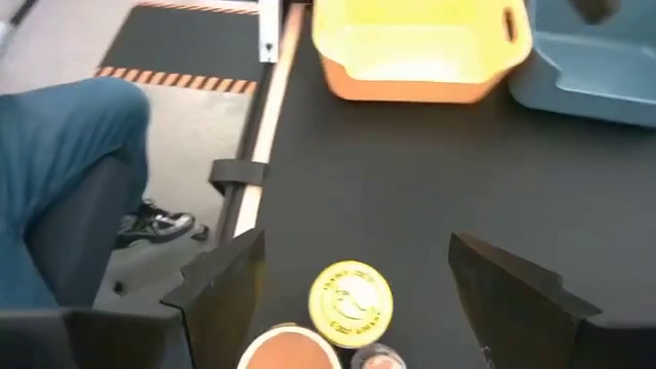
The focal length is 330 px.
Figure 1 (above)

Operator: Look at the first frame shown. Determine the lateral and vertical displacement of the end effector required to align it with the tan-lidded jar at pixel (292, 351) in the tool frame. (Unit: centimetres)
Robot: Just 3.1 cm left and 9.8 cm down.
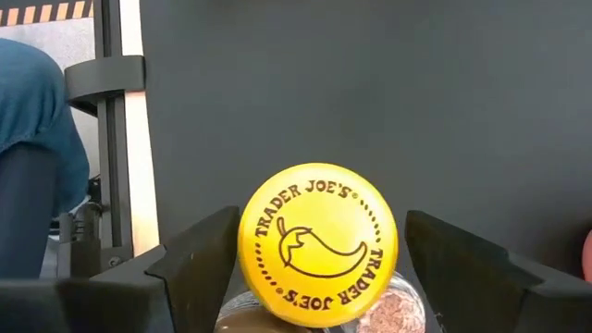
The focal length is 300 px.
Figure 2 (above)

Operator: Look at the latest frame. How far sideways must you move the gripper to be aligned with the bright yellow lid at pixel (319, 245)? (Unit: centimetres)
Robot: Roughly 0.4 cm left for the bright yellow lid at pixel (319, 245).
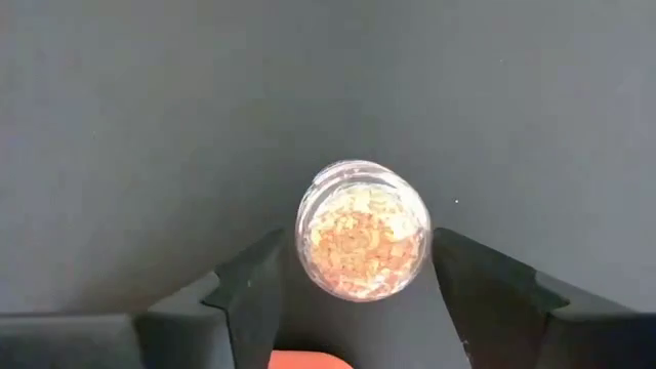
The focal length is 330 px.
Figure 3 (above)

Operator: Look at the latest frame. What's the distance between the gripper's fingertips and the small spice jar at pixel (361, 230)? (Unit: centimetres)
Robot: approx 2.1 cm
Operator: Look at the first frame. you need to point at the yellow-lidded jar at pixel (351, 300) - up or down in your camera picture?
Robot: The gripper should go down.
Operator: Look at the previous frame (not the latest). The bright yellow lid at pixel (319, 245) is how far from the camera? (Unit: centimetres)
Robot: The depth is 8.5 cm.
